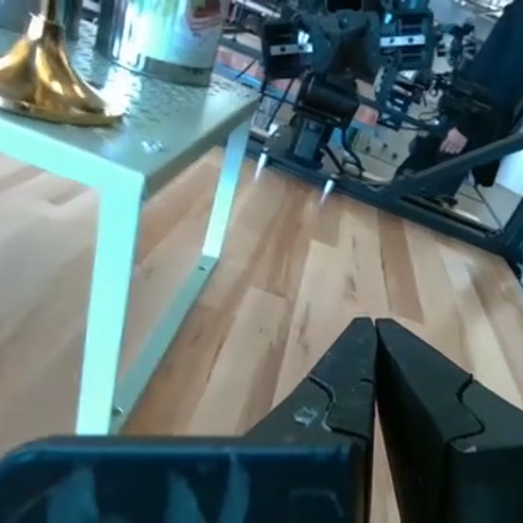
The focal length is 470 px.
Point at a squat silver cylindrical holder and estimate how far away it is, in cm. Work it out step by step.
Position in the image: (157, 34)
Opposite edges: (97, 27), (217, 43)
Span in pixels = √((217 - 97)² + (43 - 27)²) = 121 px
Actual span ≈ 7.4 cm
Depth = focal length × actual span / span in pixels = 470 × 7.4 / 121 = 28.7 cm
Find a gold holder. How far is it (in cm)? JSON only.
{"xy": [25, 82], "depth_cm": 17.7}
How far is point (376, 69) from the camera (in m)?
0.525
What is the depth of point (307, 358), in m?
0.363
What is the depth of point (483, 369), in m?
0.446
